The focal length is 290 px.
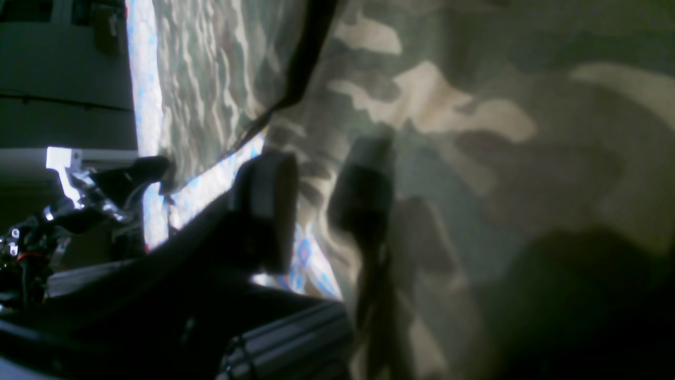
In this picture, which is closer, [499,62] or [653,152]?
[653,152]

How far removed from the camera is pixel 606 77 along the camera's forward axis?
2.49 inches

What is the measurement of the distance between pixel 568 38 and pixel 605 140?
0.026 meters

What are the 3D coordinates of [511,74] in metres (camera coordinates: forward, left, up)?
(0.078, -0.047, 0.032)

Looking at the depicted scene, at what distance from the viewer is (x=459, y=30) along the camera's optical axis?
0.088 m

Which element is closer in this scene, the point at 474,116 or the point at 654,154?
the point at 654,154

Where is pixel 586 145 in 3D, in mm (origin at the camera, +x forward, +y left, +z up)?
(66, -58, 10)

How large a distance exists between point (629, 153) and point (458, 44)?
2.07 inches

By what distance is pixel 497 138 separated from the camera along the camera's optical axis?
79 millimetres

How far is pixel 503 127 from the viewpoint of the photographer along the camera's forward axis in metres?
0.079

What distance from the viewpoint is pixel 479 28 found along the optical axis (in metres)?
0.084

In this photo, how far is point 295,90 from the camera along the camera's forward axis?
0.528 feet

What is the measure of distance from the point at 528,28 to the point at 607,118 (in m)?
0.030

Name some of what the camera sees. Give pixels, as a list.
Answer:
- tablecloth (311,254)

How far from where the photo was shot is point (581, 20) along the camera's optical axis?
0.217 ft

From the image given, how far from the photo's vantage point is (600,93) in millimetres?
64

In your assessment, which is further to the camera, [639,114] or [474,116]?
[474,116]
